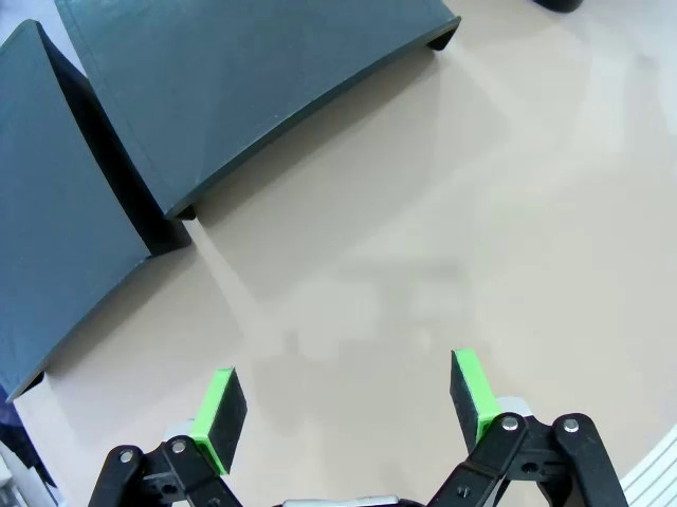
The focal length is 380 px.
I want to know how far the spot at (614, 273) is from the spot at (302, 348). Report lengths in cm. About 22.5 centimeters
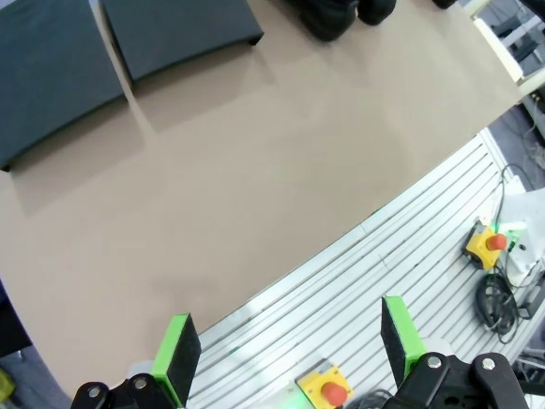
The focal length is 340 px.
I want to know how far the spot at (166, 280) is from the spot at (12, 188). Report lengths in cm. About 28.9 centimeters
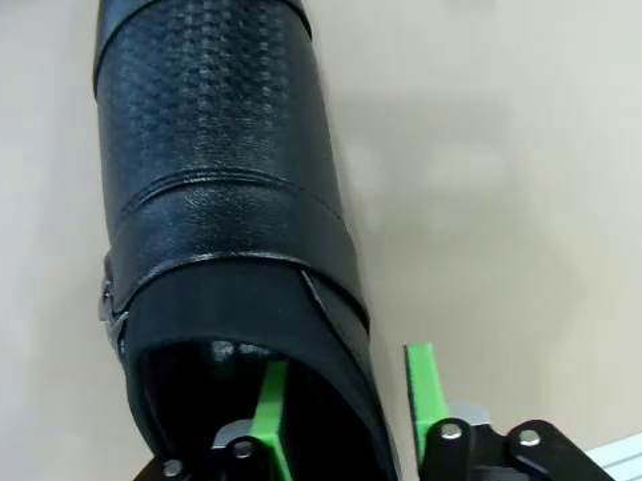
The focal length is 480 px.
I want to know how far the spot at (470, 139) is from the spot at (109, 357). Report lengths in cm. About 18.7 centimeters
